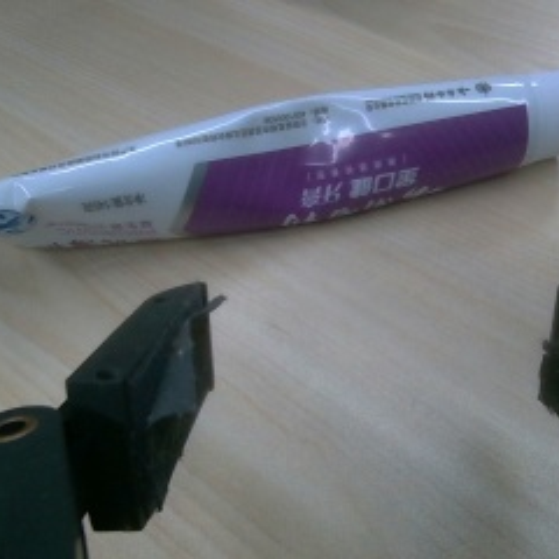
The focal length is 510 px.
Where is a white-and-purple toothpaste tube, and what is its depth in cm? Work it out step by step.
Location: (306, 159)
Edge pixels: (245, 110), (266, 227)
Size in the image = √((266 − 245)² + (227 − 110)²) = 119 px
Real size ≈ 3.5 cm
Distance from the camera = focal length × real size ÷ size in the image = 510 × 3.5 ÷ 119 = 15.0 cm
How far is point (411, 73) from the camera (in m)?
0.21
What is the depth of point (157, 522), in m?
0.12
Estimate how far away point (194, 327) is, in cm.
8.8
